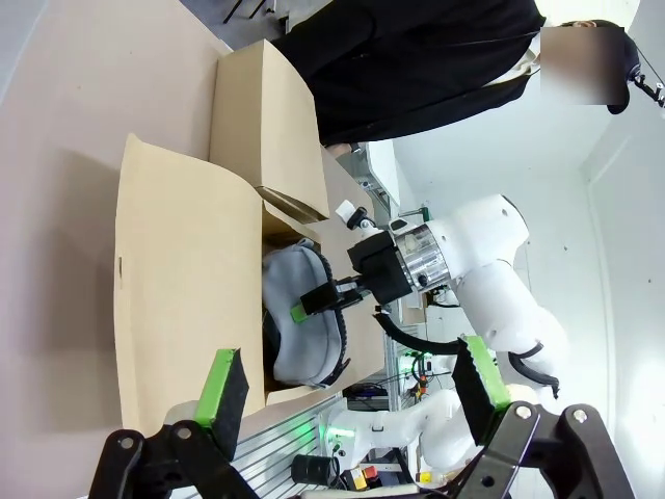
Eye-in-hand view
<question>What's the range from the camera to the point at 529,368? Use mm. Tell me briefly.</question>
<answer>The point at 529,368 sits 512 mm from the camera.</answer>
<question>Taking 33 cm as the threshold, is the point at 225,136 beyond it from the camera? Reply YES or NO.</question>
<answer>YES</answer>
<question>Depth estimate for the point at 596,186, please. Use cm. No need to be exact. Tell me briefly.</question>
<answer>Relative to the camera, the point at 596,186 sits at a depth of 289 cm.</answer>
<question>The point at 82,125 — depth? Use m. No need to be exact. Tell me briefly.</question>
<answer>The camera sees the point at 82,125 at a depth of 0.29 m.</answer>
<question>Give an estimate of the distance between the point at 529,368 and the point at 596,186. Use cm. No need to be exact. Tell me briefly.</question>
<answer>The distance of the point at 529,368 from the point at 596,186 is about 332 cm.</answer>
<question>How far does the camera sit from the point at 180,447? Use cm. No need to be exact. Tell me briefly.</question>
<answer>The point at 180,447 sits 9 cm from the camera.</answer>
